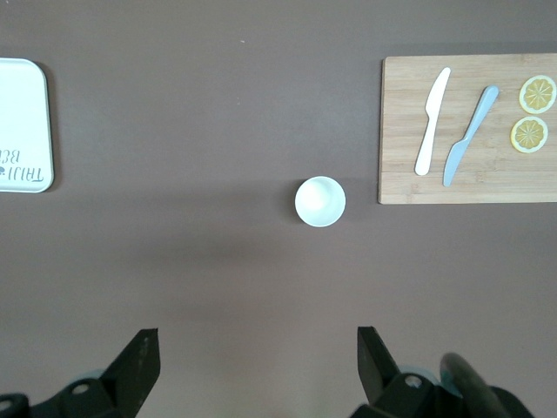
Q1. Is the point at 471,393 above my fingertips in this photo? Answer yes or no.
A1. No

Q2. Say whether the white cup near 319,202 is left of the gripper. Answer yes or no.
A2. No

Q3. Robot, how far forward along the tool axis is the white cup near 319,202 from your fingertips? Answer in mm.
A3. Approx. 407 mm

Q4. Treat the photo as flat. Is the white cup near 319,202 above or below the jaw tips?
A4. Above

